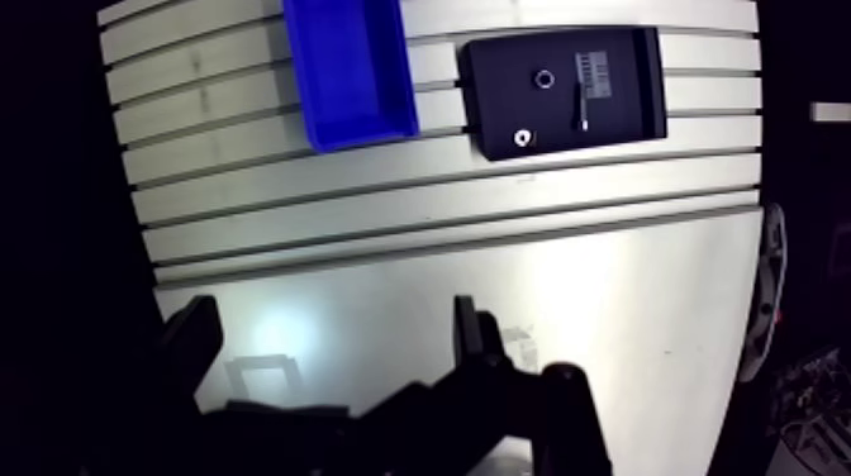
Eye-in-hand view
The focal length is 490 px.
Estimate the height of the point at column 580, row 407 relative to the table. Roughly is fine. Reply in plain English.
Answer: Measured up from the table, the point at column 580, row 407 is at 424 millimetres.
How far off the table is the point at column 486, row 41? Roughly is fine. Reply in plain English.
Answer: The point at column 486, row 41 is 22 millimetres above the table.
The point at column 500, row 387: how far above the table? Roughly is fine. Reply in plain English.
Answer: Relative to the table, the height of the point at column 500, row 387 is 412 millimetres.
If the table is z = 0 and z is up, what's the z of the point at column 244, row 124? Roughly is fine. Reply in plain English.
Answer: Measured up from the table, the point at column 244, row 124 is at 0 millimetres.
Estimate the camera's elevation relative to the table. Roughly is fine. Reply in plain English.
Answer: The camera is 511 millimetres above the table.
